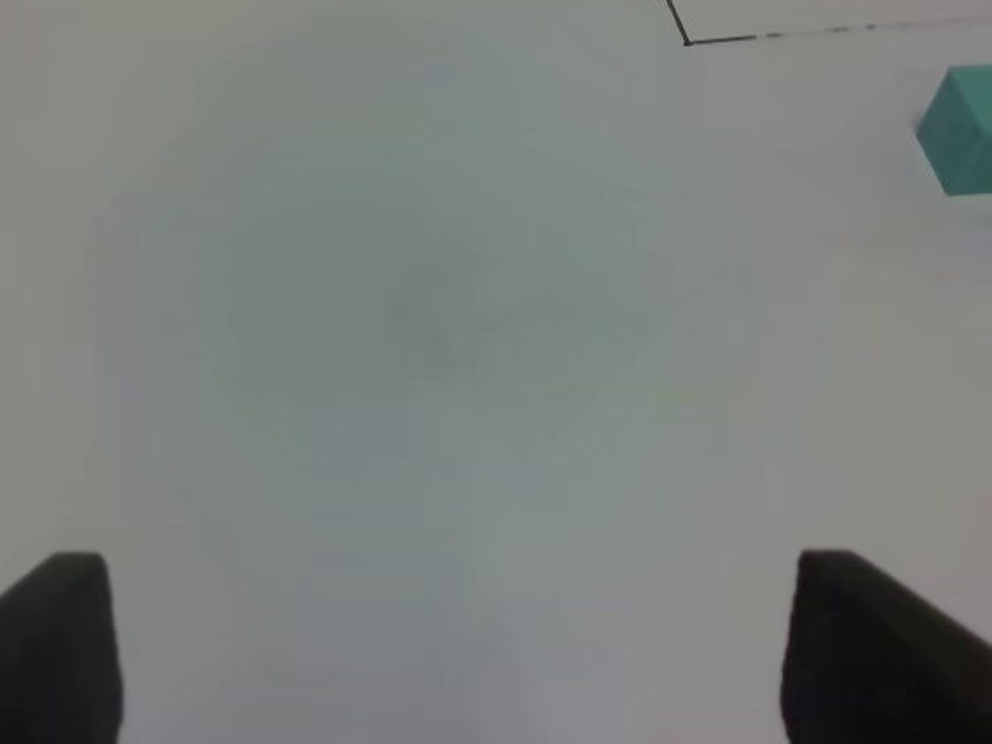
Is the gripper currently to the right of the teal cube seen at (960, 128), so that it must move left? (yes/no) no
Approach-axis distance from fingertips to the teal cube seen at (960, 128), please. 35.4 centimeters
